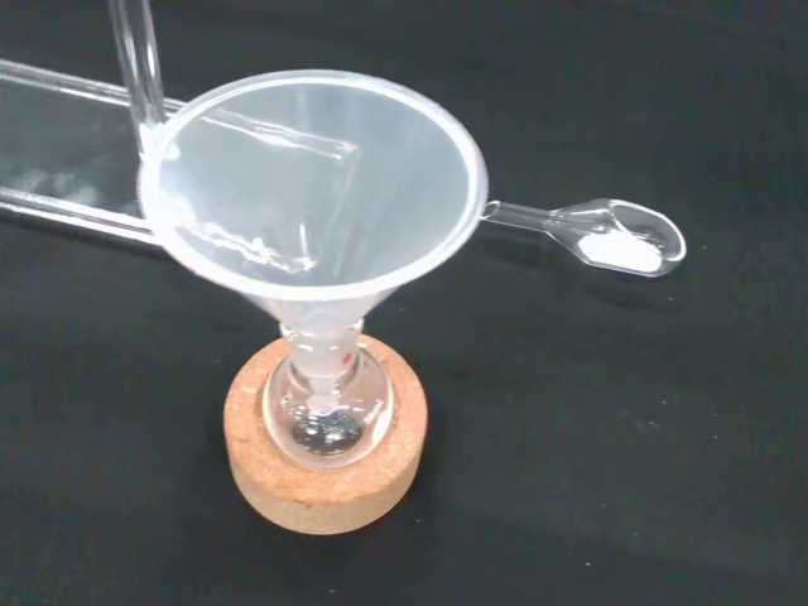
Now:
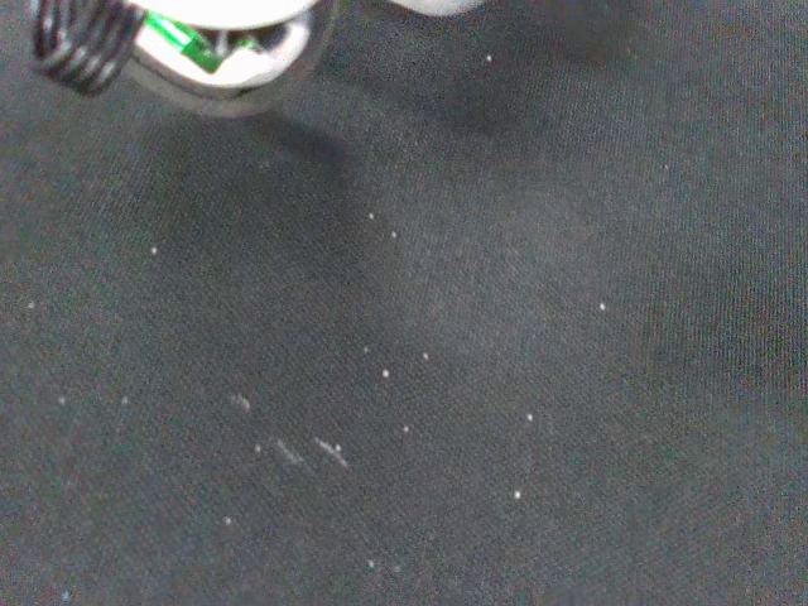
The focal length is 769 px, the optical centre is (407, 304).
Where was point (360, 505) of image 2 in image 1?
[673, 437]
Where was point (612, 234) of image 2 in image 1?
[735, 351]
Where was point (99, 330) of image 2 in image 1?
[578, 387]
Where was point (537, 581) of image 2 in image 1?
[734, 459]
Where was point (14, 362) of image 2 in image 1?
[558, 397]
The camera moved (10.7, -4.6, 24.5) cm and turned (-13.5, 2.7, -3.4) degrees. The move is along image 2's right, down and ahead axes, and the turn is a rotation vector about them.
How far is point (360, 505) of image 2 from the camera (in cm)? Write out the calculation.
Same point in image 1: (673, 437)
Lens distortion: small
Without the rotation = (673, 437) rotated by (13.5, -2.7, 3.4) degrees = (627, 268)
Parallax in x = 627 - 360 = 267 px
Pixels from centre = 627 - 407 = 220 px
Depth = (focal length * move right - pixels from centre * move ahead) / parallax = (769 * 10.7 - 220 * 24.5) / 267 = (8228.3 - 5390) / 267 = 2838.3 / 267 = 10.6 cm
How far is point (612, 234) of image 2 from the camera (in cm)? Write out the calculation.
Same point in image 1: (735, 351)
Lens distortion: small
Without the rotation = (735, 351) rotated by (13.5, -2.7, 3.4) degrees = (698, 188)
Parallax in x = 698 - 612 = 86 px
Pixels from centre = 698 - 407 = 291 px
Depth = (focal length * move right - pixels from centre * move ahead) / parallax = (769 * 10.7 - 291 * 24.5) / 86 = (8228.3 - 7129.5) / 86 = 1098.8 / 86 = 12.8 cm
